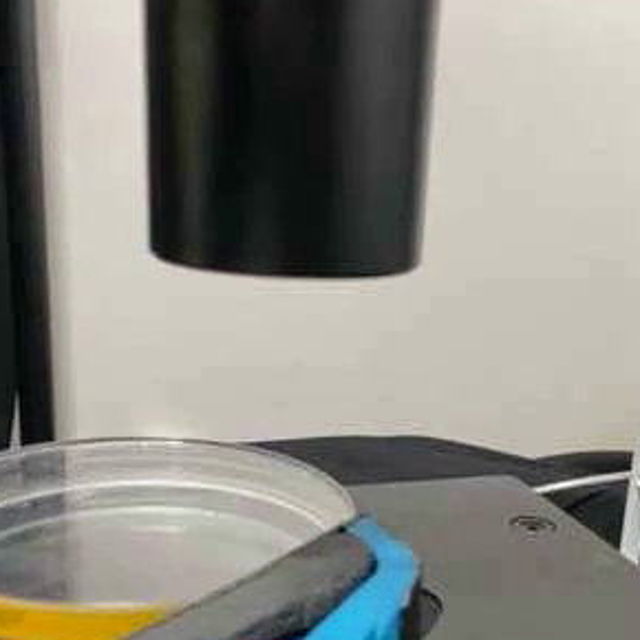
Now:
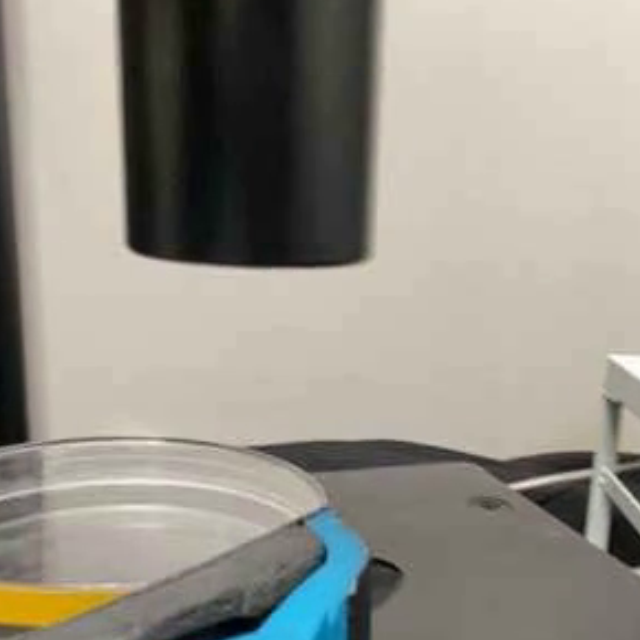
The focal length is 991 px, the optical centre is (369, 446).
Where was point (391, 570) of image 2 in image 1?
[429, 597]
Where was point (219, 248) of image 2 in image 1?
[250, 251]
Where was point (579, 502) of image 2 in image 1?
[614, 506]
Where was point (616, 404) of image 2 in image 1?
out of view
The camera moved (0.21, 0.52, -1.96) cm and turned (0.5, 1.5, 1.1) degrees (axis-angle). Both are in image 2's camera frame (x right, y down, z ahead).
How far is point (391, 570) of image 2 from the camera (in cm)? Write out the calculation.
Match in image 1: (429, 597)
Lens distortion: small
Corrected for the turn = (429, 597) rotated by (-0.5, -1.5, -1.1) degrees = (406, 605)
Parallax in y = 605 - 570 = 35 px
Pixels from centre = 605 - 446 = 159 px
Depth = (focal length * move down - pixels from centre * move ahead) / parallax = (991 * 0.52 - 159 * (-1.96)) / 35 = (515.32 - (-311.64)) / 35 = 826.96 / 35 = 23.6 cm
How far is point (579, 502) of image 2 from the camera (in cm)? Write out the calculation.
Match in image 1: (614, 506)
Lens distortion: small
Corrected for the turn = (614, 506) rotated by (-0.5, -1.5, -1.1) degrees = (588, 510)
Parallax in x = 588 - 579 = 9 px, too small to triangulate
Depth ≈ 52.7 cm
